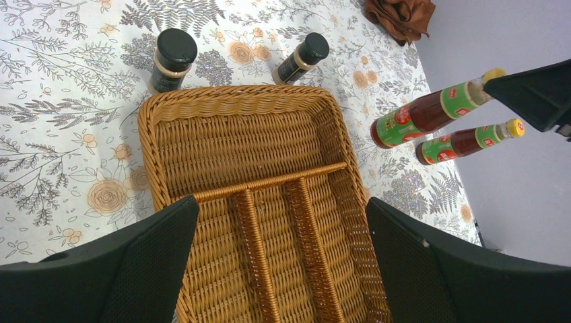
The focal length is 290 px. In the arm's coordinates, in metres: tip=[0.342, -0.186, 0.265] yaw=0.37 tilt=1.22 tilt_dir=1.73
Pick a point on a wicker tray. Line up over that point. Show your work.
Wicker tray: at (246, 145)
Where the gripper would land: (181, 229)
Offset right in the image ≈ 0.078 m
Offset up in the image ≈ 0.125 m
Image right, in the arm's axes = (cos(yaw), sin(yaw)) = (cos(0.37), sin(0.37)) = (0.932, 0.362)
Image up, in the arm's axes = (-sin(yaw), cos(yaw)) = (-0.362, 0.932)
Move = offset right · image right + offset up · image up = 0.078 · (0.932, 0.362) + 0.125 · (-0.362, 0.932) = (0.027, 0.145) m
Goal = tip + move = (0.342, -0.186) + (0.027, 0.145) = (0.369, -0.041) m
Distance to move = √(0.027² + 0.145²) = 0.147 m
Lined up before moving (within 0.02 m)? 0.147 ≥ 0.02, so no
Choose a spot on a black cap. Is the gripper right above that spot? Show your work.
Black cap: at (175, 42)
Where the gripper would land: (181, 229)
Offset right in the image ≈ -0.048 m
Offset up in the image ≈ 0.186 m
Image right, in the arm's axes = (cos(yaw), sin(yaw)) = (cos(0.37), sin(0.37)) = (0.932, 0.362)
Image up, in the arm's axes = (-sin(yaw), cos(yaw)) = (-0.362, 0.932)
Move = offset right · image right + offset up · image up = -0.048 · (0.932, 0.362) + 0.186 · (-0.362, 0.932) = (-0.112, 0.156) m
Goal = tip + move = (0.342, -0.186) + (-0.112, 0.156) = (0.230, -0.030) m
Distance to move = √((-0.112)² + 0.156²) = 0.192 m
Lined up (within 0.02 m)? 0.192 ≥ 0.02, so no
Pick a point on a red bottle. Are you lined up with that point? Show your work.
Red bottle: at (423, 116)
Where the gripper would land: (181, 229)
Offset right in the image ≈ 0.261 m
Offset up in the image ≈ 0.150 m
Image right, in the arm's axes = (cos(yaw), sin(yaw)) = (cos(0.37), sin(0.37)) = (0.932, 0.362)
Image up, in the arm's axes = (-sin(yaw), cos(yaw)) = (-0.362, 0.932)
Move = offset right · image right + offset up · image up = 0.261 · (0.932, 0.362) + 0.150 · (-0.362, 0.932) = (0.189, 0.234) m
Goal = tip + move = (0.342, -0.186) + (0.189, 0.234) = (0.531, 0.048) m
Distance to move = √(0.189² + 0.234²) = 0.301 m
Lined up (within 0.02 m)? 0.301 ≥ 0.02, so no
